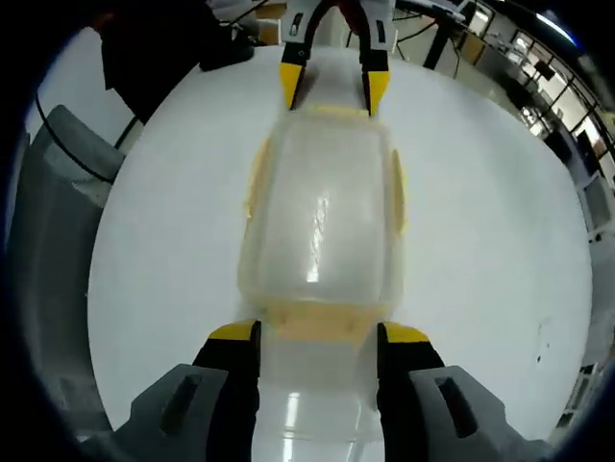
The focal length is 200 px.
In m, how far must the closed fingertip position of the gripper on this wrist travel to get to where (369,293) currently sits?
0.030

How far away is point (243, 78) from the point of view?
207 millimetres

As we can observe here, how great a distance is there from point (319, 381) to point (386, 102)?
10.97 inches

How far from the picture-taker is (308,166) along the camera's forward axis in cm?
15.9

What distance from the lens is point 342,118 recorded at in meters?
0.179

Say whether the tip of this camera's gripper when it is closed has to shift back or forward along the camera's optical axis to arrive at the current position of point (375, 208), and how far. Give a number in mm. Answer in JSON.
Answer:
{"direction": "forward", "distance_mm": 21}

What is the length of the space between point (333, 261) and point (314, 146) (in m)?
0.099

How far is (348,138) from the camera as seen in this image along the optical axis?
0.559 ft

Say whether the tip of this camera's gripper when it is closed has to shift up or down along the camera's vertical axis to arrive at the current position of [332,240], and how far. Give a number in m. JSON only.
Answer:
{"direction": "up", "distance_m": 0.051}

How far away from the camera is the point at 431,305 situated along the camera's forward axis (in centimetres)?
12.7

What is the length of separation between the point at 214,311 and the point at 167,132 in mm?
215

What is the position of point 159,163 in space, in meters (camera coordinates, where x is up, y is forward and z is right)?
(0.076, 0.162, -0.167)

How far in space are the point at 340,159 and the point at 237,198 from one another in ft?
0.294

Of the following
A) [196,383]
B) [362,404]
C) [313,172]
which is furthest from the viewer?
[313,172]

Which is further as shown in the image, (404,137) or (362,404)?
(404,137)

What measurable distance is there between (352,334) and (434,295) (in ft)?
0.227

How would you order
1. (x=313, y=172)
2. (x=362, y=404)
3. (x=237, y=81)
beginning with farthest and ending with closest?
(x=237, y=81), (x=313, y=172), (x=362, y=404)

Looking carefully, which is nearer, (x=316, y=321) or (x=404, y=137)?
(x=316, y=321)

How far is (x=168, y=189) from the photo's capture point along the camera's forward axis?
0.499 feet

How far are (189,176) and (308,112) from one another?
0.432ft

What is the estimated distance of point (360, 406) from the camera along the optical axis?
0.104 m

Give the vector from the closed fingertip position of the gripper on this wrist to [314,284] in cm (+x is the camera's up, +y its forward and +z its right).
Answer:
(2.2, 0.4, -1.1)

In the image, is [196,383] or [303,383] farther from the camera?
[303,383]

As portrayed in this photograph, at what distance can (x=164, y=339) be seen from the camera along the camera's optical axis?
11.3cm

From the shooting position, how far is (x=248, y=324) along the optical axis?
0.096 m

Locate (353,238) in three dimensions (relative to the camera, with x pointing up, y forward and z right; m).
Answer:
(-0.003, 0.142, 0.027)

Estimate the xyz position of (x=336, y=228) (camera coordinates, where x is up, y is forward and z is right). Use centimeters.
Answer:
(0.4, 14.3, 1.5)
